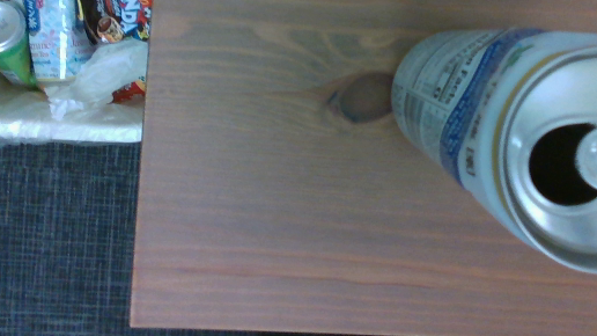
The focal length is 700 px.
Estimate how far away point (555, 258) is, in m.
0.170
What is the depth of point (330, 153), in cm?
30.2
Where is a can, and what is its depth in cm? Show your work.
Location: (562, 150)
Opposite edges: (547, 33), (547, 254)
Size in pixels = 254 - 33 = 221 px
Physical size: about 5.8 cm
Distance = focal length * physical size / size in pixels = 700 * 5.8 / 221 = 18.4 cm
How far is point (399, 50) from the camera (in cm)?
30.3
